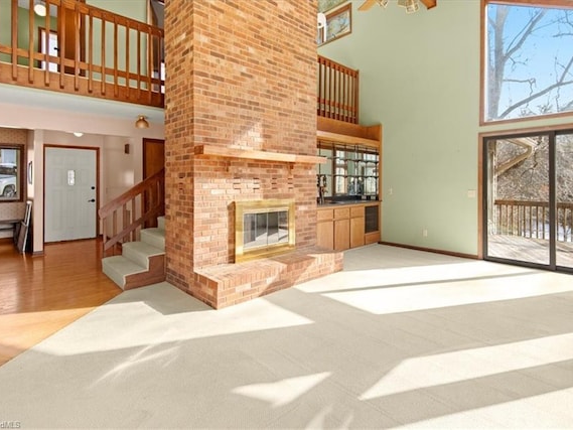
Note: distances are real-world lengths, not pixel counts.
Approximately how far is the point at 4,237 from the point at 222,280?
6.01 m

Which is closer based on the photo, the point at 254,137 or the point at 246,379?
the point at 246,379

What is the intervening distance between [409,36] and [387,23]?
2.15ft

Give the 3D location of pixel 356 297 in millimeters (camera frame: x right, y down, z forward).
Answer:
(773, 902, 3668)

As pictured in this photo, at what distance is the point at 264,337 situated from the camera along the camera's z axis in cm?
274

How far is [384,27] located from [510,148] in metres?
3.49

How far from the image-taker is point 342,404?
1.89 metres

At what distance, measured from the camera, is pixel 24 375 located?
224 cm

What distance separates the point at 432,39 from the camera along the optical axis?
594 centimetres

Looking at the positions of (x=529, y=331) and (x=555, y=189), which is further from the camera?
(x=555, y=189)

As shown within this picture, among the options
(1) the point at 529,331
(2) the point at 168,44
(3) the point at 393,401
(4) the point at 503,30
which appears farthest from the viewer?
(4) the point at 503,30

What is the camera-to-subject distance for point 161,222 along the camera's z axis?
522 cm

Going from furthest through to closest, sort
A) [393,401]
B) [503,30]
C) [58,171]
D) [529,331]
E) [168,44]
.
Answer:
[58,171]
[503,30]
[168,44]
[529,331]
[393,401]

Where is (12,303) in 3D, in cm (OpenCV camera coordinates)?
(-278, 90, 355)

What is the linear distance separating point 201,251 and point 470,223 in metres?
4.41

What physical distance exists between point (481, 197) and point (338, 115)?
121 inches

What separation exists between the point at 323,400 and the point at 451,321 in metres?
1.67

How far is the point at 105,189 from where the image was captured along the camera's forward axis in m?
7.55

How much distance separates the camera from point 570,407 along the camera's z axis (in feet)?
6.02

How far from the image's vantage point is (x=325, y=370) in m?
2.24

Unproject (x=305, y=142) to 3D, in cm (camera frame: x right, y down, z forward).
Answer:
(28, -104, 484)

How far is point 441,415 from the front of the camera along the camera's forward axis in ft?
5.86

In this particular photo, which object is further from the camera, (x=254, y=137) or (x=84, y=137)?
(x=84, y=137)
